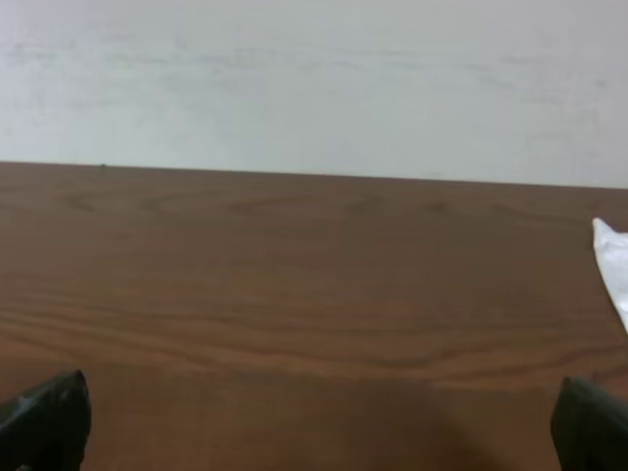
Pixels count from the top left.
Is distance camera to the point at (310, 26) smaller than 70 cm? Yes.
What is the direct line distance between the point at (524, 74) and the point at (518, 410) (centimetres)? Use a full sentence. The point at (524, 74) and the point at (518, 410) are 37.7 cm apart.
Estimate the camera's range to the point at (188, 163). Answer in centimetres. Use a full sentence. The depth at the point at (188, 163) is 61.5 cm.
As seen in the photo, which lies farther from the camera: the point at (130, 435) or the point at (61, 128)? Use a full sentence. In terms of distance to the camera, between the point at (130, 435) and the point at (61, 128) the larger belongs to the point at (61, 128).
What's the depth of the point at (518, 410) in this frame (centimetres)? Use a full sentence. The point at (518, 410) is at a depth of 29.5 cm.
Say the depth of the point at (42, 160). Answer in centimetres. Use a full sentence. The range from the camera to the point at (42, 160) is 63.7 cm.
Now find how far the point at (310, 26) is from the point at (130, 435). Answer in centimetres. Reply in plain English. Straight-line distance, the point at (130, 435) to the point at (310, 26): 42.9 cm.
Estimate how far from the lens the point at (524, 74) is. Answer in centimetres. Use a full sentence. The camera sees the point at (524, 74) at a depth of 51.5 cm.
